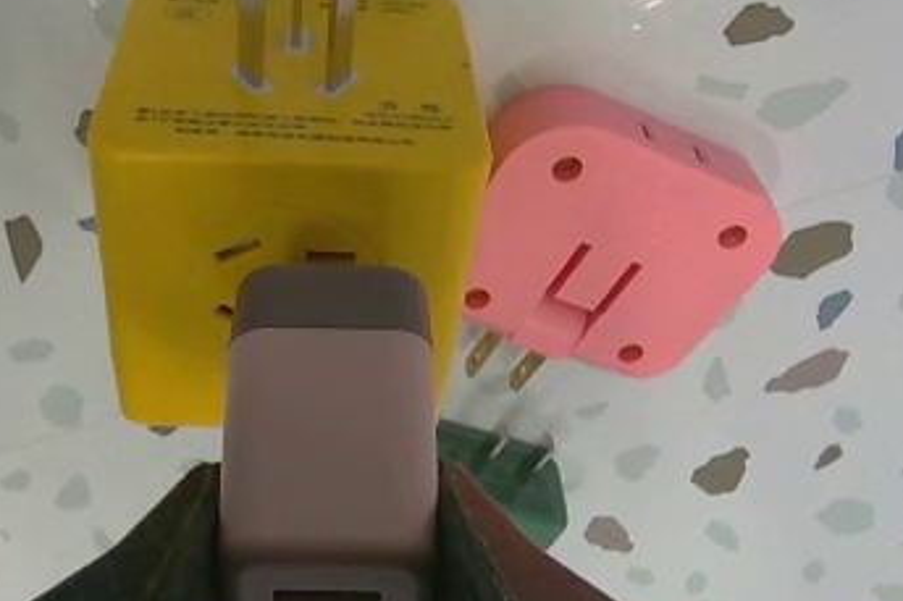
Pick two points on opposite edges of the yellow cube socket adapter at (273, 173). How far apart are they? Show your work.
Actual span ≈ 5.8 cm
Edge pixels: (96, 195), (487, 148)
Span in the image = √((487 − 96)² + (195 − 148)²) = 394 px
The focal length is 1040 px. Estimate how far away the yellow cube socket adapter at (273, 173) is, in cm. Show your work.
Distance = focal length × actual span ÷ span in the image = 1040 × 5.8 ÷ 394 = 15.3 cm
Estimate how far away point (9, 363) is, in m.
0.255
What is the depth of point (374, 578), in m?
0.120
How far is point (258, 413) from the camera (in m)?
0.126
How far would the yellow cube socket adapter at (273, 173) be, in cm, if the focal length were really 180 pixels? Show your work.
Distance = focal length × actual span ÷ span in the image = 180 × 5.8 ÷ 394 = 2.6 cm
